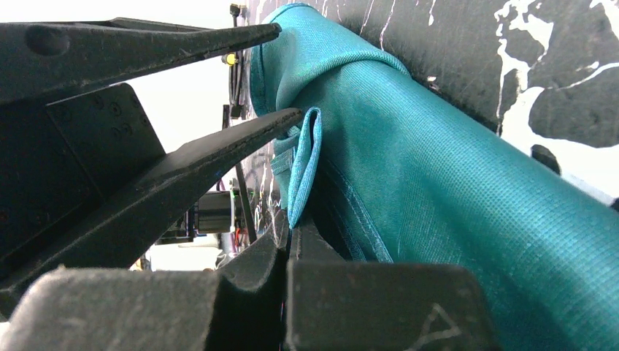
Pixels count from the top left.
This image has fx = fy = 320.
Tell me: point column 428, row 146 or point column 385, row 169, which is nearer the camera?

point column 428, row 146

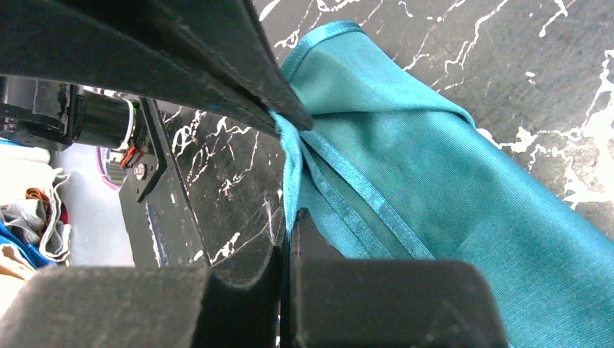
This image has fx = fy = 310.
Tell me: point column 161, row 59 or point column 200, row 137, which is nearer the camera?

point column 161, row 59

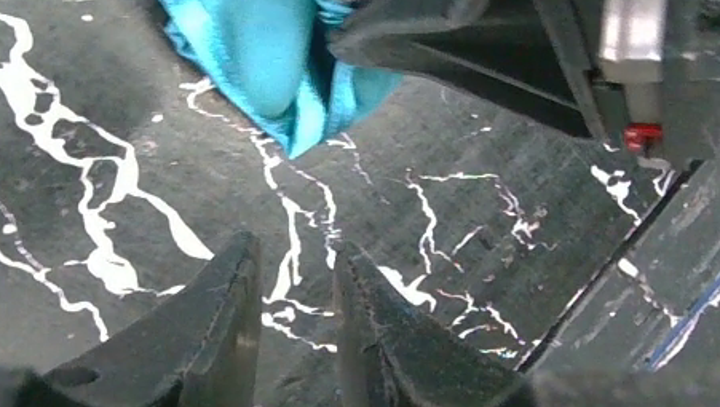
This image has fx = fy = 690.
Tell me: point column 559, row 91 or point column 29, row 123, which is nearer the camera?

point column 559, row 91

